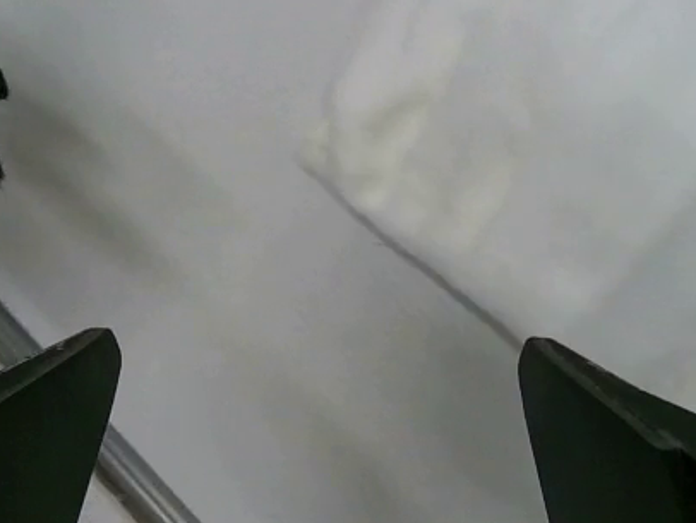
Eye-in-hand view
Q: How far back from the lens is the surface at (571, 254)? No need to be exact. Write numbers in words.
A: eleven inches
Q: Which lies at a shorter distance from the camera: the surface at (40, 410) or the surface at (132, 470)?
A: the surface at (40, 410)
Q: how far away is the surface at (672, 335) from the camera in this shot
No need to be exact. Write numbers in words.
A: ten inches
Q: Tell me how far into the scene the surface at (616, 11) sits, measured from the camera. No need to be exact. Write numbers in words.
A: ten inches
